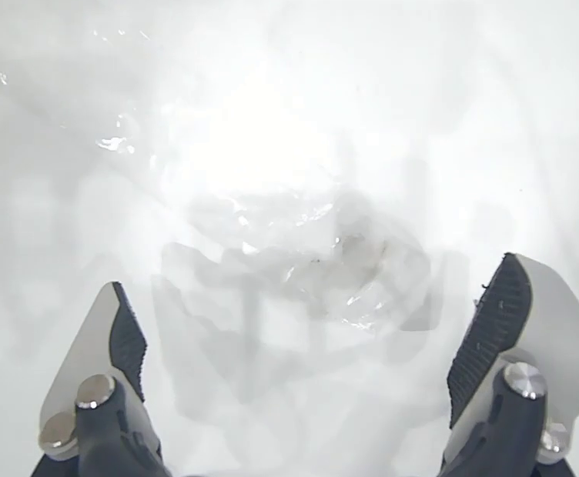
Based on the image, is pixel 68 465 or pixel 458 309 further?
pixel 458 309

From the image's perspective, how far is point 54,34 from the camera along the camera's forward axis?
0.444 ft

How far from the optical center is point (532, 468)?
5.7 cm

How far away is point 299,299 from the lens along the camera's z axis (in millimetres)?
144

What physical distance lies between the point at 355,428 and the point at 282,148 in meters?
0.12

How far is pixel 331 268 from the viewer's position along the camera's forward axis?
0.464 feet

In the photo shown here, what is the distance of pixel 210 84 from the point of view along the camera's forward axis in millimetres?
134

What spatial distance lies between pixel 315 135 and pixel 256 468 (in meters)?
0.14

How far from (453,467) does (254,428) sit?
4.45 inches

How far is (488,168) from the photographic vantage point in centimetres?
13.2

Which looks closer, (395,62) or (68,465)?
(68,465)

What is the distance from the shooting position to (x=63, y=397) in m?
0.08

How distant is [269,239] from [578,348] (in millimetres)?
102

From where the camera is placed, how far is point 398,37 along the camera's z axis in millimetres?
127

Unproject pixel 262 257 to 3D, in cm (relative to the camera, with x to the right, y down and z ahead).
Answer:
(-1.1, 0.8, 14.3)

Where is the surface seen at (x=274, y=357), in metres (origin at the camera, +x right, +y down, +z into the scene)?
(-0.007, 0.049, 0.149)

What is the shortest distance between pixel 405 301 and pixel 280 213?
0.06 m

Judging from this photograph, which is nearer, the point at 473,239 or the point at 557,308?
the point at 557,308

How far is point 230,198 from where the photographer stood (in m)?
0.14

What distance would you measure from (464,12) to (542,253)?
0.303 ft

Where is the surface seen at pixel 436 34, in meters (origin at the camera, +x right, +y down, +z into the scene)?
(0.050, -0.071, 0.126)
